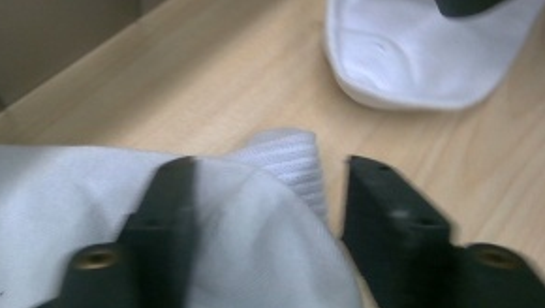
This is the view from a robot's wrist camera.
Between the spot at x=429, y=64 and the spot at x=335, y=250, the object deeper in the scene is the spot at x=429, y=64.
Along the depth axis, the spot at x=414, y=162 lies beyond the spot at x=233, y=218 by 5.2 cm.
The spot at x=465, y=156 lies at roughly 15.2 cm from the camera.
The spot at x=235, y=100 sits 14.6 cm from the camera.
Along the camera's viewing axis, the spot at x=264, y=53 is 15.8 cm out.
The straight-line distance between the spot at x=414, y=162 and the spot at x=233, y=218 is 7.9 cm.
